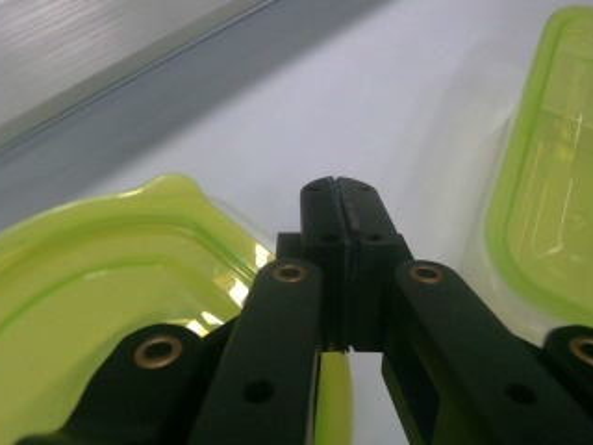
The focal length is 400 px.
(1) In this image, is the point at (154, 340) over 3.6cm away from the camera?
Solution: yes
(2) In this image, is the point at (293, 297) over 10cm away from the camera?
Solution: no
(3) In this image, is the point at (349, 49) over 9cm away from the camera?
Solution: yes
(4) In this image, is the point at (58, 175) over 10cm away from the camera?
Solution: yes
